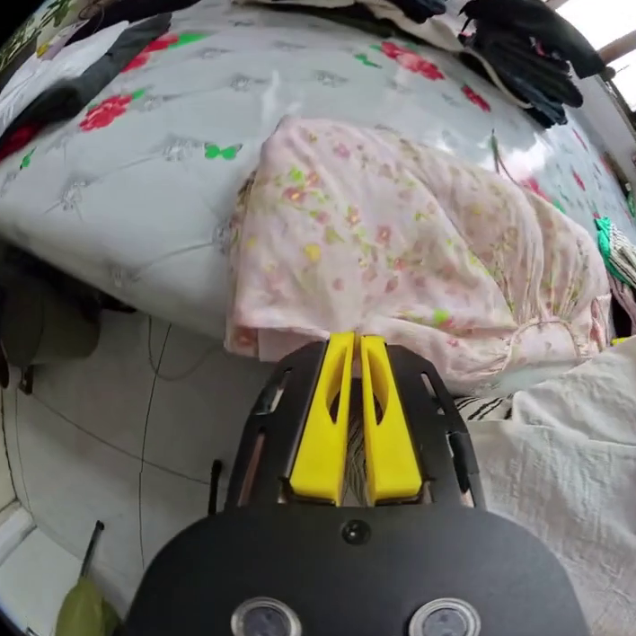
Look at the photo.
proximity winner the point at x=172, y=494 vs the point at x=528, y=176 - The point at x=528, y=176
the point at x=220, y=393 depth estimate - 103.3 centimetres
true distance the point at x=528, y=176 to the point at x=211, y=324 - 60.5 centimetres
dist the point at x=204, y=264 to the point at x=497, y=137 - 57.0 centimetres
